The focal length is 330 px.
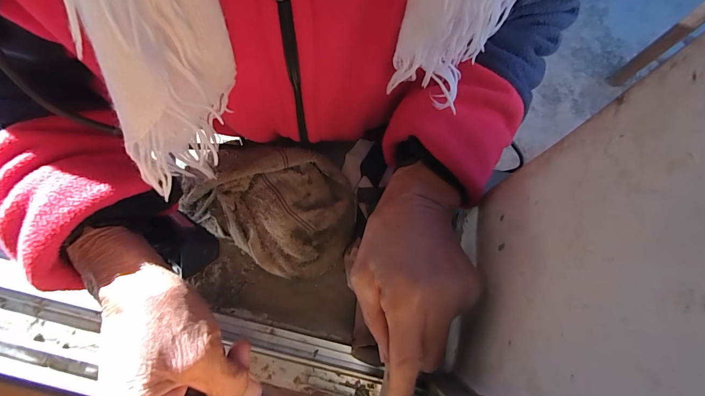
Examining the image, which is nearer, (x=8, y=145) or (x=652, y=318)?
(x=652, y=318)

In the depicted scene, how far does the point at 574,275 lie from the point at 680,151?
5.7cm

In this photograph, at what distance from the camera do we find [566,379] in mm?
123

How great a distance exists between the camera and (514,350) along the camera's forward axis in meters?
0.164

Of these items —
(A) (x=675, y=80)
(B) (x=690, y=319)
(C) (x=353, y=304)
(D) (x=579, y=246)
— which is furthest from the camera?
(C) (x=353, y=304)

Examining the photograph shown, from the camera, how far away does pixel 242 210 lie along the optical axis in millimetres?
294

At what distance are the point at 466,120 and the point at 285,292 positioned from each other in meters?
0.211

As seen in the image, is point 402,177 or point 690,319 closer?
point 690,319

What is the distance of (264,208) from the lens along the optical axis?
28.7 centimetres

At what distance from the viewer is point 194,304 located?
18.4cm

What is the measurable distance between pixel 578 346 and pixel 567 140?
3.77 inches

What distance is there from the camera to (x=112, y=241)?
0.188 meters

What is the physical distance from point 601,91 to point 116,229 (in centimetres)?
190.0

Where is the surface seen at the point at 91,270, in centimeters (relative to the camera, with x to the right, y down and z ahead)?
(-14.5, 4.0, 18.5)

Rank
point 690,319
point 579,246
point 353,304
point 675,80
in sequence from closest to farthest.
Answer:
point 690,319 < point 675,80 < point 579,246 < point 353,304

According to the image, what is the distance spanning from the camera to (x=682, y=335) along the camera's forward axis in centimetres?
8.6

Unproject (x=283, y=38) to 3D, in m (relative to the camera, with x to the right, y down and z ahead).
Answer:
(-0.037, -0.085, 0.177)

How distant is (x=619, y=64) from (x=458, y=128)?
1.836 metres

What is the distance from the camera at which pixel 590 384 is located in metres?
0.112

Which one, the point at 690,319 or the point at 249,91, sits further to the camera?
the point at 249,91

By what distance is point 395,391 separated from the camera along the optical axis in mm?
202

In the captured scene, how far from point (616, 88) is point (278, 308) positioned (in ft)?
5.993

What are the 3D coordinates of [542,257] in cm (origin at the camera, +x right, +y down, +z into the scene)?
(9.0, 2.8, 15.8)
